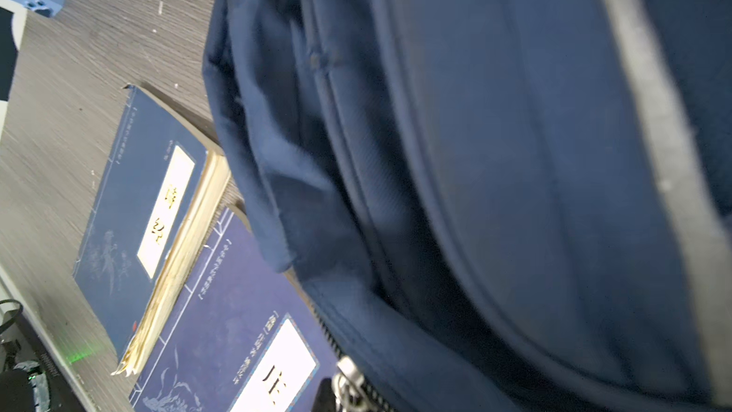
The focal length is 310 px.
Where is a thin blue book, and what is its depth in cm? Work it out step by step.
Position in the image: (164, 180)
Opposite edges: (114, 346), (183, 118)
Apparent size = sqrt((183 - 114)**2 + (346 - 118)**2) = 238 px
Real size ~ 18.6 cm
Distance from the camera = focal length * real size / apparent size = 310 * 18.6 / 238 = 24.2 cm
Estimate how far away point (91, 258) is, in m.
0.288
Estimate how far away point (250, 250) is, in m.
0.204
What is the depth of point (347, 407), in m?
0.079
